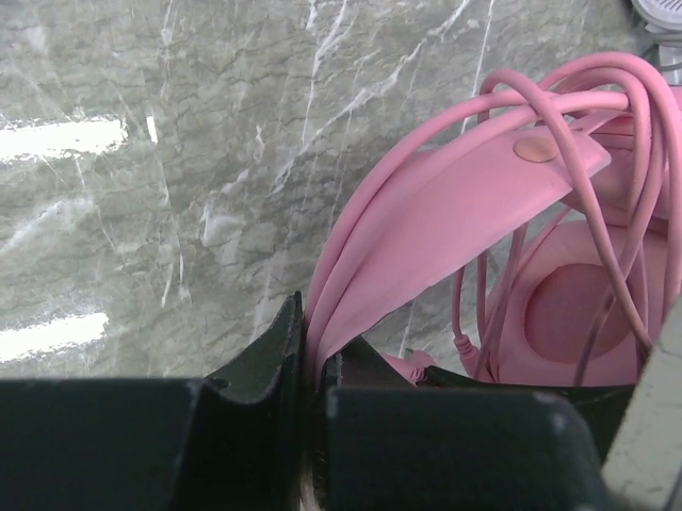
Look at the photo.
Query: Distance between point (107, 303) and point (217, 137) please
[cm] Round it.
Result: I'd say 10 cm.
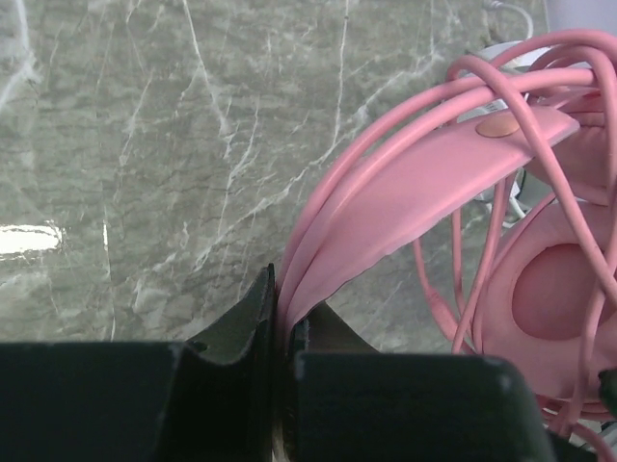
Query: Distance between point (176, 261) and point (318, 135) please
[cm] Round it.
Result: I'd say 17 cm.
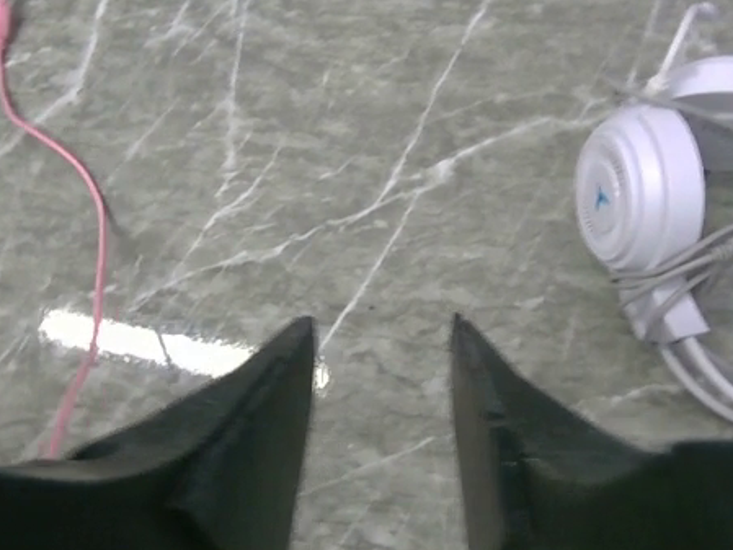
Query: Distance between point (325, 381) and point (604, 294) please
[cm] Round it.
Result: I'd say 18 cm.
